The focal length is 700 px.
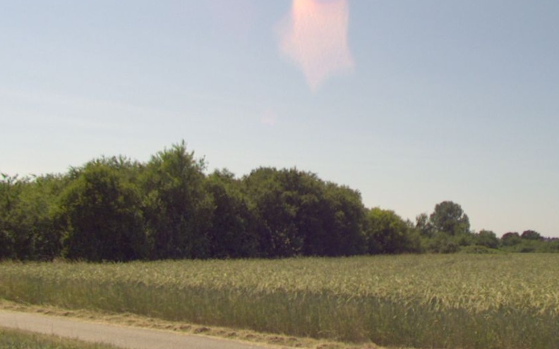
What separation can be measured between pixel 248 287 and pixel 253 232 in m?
32.2

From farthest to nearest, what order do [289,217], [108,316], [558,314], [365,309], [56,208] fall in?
[289,217], [56,208], [108,316], [365,309], [558,314]

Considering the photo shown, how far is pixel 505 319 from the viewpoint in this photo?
38.4ft

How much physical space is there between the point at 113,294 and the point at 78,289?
167cm

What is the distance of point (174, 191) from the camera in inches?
1704

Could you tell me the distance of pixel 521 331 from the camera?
11.4 m

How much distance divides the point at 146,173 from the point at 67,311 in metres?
26.5

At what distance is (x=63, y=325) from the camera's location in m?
16.5

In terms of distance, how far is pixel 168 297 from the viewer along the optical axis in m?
17.2

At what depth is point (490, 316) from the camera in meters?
11.6

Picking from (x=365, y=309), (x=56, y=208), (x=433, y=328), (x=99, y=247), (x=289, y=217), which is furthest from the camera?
(x=289, y=217)

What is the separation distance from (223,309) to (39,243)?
26.5 m

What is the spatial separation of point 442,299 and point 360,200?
54529 mm

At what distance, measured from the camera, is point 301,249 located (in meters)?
48.9

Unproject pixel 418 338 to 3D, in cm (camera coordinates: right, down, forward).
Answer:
(254, 292, 1262)

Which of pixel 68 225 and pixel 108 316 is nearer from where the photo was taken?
pixel 108 316

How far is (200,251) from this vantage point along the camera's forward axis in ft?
142

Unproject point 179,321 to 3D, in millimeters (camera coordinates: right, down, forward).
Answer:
(-2406, 3445, 16871)

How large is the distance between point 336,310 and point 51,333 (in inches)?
240

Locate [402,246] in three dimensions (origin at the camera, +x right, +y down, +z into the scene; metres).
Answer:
(11.48, 6.50, 65.00)

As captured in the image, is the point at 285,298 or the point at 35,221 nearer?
the point at 285,298

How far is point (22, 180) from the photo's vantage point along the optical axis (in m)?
41.6
